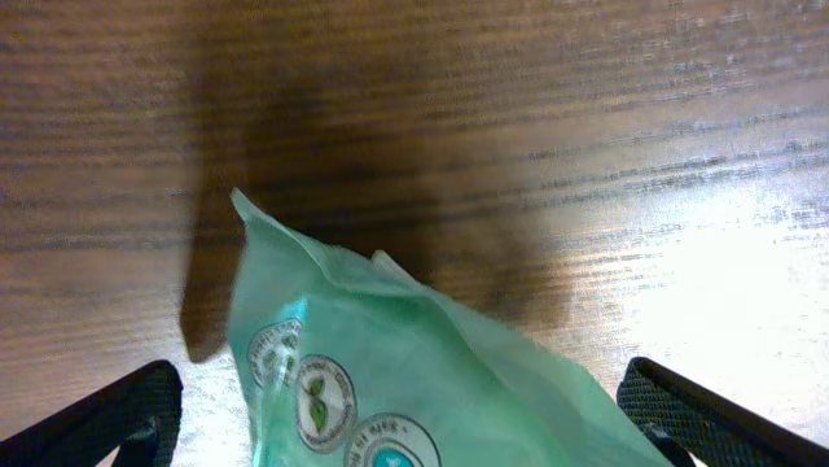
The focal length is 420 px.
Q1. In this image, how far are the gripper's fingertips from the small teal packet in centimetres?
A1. 2.8

